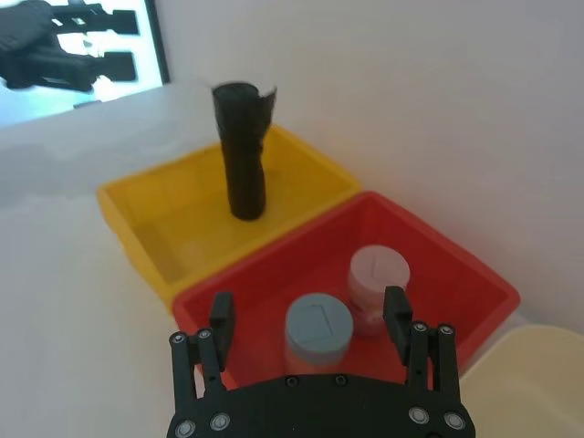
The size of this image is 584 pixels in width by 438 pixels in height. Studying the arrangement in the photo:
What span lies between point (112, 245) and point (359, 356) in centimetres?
28.5

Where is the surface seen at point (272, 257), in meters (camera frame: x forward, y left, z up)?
(0.338, 0.020, -0.036)

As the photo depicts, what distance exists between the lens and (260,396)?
0.353 ft

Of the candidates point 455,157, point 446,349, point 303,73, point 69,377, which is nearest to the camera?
point 446,349

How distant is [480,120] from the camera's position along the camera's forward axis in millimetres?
356

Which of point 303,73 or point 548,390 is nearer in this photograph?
point 548,390

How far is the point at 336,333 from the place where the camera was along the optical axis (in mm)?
257

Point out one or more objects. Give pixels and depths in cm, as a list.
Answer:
- blue-lidded jar (318, 331): 25.7 cm
- pale jar (379, 278): 29.7 cm
- red bin (438, 260): 35.5 cm

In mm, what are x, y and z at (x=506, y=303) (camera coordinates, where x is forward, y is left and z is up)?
(298, -179, -71)

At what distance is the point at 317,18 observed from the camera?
1.524 feet

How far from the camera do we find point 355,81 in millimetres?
456

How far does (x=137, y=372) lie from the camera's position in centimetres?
31.4

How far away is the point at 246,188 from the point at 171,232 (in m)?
0.113

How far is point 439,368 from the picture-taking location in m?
0.133

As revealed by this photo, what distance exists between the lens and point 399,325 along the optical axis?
15.3cm

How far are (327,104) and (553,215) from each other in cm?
30.9

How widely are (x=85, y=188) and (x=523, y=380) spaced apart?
52.4 centimetres

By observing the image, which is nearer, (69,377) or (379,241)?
(69,377)
